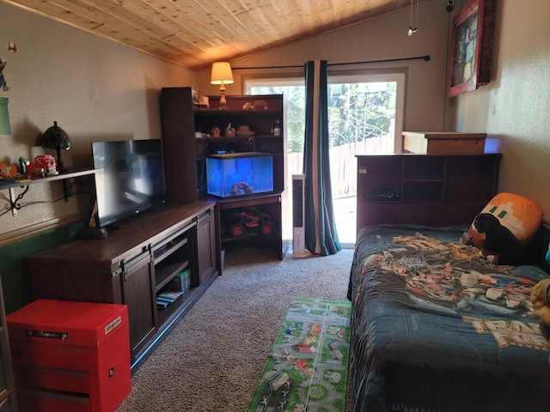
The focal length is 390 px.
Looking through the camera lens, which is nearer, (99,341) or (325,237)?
(99,341)

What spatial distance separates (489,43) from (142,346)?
357cm

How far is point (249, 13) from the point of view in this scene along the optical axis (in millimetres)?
3223

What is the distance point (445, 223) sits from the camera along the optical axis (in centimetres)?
363

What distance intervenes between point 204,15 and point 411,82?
8.26ft

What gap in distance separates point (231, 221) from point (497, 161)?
267cm

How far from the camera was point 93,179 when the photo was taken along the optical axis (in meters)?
2.73

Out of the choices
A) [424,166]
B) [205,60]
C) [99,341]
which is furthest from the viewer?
[205,60]

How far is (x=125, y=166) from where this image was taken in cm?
292

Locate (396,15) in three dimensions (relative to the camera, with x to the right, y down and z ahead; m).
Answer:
(1.35, -2.12, 4.34)

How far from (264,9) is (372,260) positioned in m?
2.20

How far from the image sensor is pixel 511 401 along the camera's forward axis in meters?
1.46

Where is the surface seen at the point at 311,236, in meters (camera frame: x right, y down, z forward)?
(0.44, 0.36, 4.68)

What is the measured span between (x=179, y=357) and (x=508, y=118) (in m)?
3.02

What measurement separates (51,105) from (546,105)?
10.4ft

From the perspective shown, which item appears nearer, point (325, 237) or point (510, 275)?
point (510, 275)

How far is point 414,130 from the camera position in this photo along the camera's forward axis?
449cm

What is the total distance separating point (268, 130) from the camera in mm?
4637

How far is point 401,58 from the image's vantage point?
14.4ft

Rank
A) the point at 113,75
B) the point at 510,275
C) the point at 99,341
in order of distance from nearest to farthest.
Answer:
the point at 99,341 < the point at 510,275 < the point at 113,75

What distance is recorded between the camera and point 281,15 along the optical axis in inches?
137

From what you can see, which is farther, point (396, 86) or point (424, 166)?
point (396, 86)

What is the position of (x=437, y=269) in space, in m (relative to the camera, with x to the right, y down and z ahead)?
(1.02, 0.39, 2.45)
